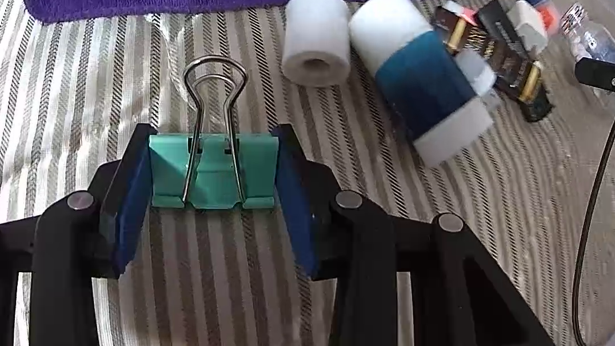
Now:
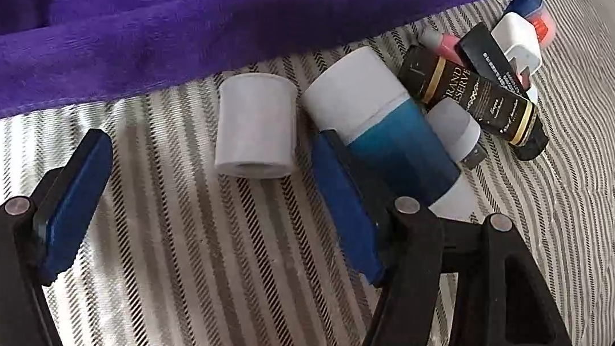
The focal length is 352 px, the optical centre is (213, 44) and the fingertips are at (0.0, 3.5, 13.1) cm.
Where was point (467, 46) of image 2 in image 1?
[483, 14]
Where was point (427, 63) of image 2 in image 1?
[451, 21]
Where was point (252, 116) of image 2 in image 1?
[318, 20]
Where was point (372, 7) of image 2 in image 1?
out of view
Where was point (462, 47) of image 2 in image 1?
[479, 16]
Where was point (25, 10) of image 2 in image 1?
out of view
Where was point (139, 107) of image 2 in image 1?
[215, 21]
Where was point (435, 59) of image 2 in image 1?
[456, 19]
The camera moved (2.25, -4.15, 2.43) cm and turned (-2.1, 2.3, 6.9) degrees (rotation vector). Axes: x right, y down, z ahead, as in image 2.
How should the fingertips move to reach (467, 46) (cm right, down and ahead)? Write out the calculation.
Match in image 1: (483, 14)
Lens distortion: too large to triangulate
Depth by eye ≈ 13.8 cm
Right of the camera ≈ 12.3 cm
Down from the camera ≈ 0.1 cm
Offset = (right, down, depth) - fingertips = (12.3, 0.1, 13.8) - (0.0, 3.5, 13.1) = (12.3, -3.4, 0.7) cm
Between the fingers? no
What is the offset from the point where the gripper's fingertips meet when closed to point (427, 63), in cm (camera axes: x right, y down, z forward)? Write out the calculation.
Match in image 1: (451, 21)
Lens distortion: too large to triangulate
Depth by eye ≈ 13.8 cm
Right of the camera ≈ 9.7 cm
Down from the camera ≈ 0.8 cm
Offset = (right, down, depth) - fingertips = (9.7, 0.8, 13.8) - (0.0, 3.5, 13.1) = (9.7, -2.7, 0.7) cm
Between the fingers? no
